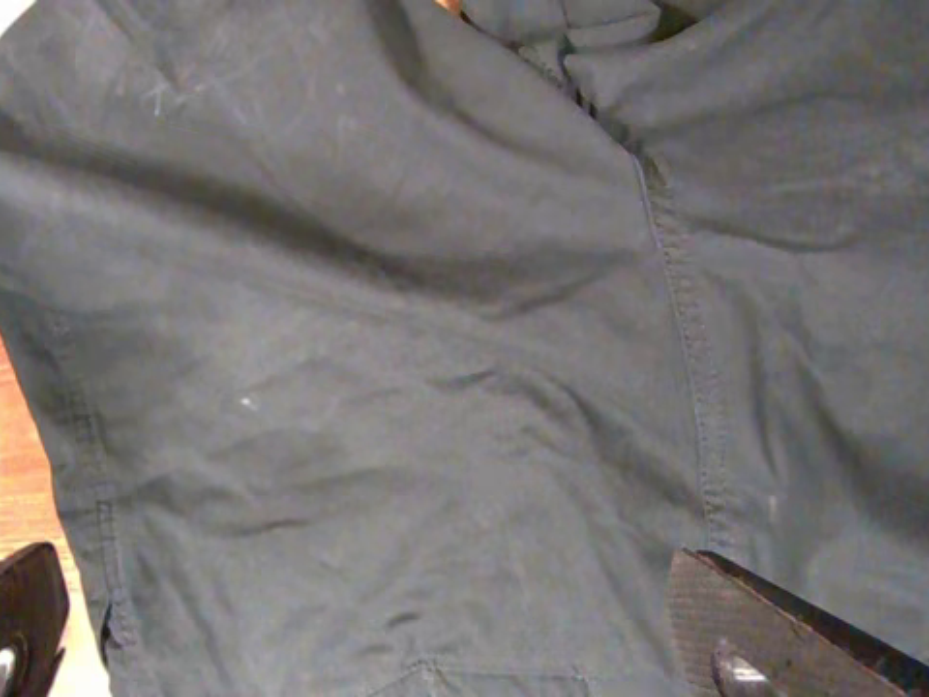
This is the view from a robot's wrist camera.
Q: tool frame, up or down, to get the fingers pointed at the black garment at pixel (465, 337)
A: down
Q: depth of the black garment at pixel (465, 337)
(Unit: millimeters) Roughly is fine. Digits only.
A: 262
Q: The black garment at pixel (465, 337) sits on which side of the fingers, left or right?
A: right
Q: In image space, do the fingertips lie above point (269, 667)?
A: yes
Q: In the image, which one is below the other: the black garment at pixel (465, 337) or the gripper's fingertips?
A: the gripper's fingertips
